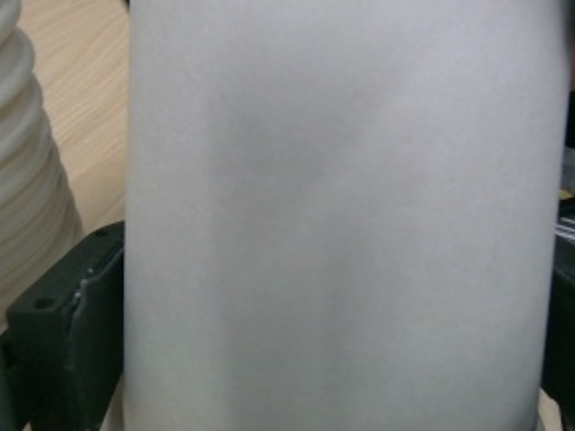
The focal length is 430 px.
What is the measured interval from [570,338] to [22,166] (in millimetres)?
136

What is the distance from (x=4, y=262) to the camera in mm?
128

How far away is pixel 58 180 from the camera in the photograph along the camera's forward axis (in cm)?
14.4

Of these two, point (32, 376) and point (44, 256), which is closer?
point (32, 376)

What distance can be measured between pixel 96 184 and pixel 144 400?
0.660ft

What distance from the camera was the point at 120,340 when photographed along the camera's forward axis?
3.01 inches

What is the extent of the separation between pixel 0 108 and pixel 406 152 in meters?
0.106

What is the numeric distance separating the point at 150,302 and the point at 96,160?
221mm

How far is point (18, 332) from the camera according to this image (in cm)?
6.1

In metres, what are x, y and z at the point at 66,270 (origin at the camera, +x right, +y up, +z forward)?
(-0.038, -0.009, 0.072)

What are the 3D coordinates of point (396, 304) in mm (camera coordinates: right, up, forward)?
(13, -11, 54)

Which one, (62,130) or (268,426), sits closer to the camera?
(268,426)

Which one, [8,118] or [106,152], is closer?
[8,118]

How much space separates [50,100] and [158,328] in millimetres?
290

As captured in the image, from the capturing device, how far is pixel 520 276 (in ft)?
0.189

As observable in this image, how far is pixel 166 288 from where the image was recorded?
0.060 metres

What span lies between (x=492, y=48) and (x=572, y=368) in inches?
1.92

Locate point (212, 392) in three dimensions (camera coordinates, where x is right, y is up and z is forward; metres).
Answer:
(-0.010, -0.024, 0.059)

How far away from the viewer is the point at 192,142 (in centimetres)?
5.3

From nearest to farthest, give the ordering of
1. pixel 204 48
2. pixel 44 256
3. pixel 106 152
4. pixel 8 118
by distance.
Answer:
1. pixel 204 48
2. pixel 8 118
3. pixel 44 256
4. pixel 106 152

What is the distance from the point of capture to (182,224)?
5.6cm

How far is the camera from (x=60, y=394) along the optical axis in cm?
6.5

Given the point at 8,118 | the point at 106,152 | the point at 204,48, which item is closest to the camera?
the point at 204,48
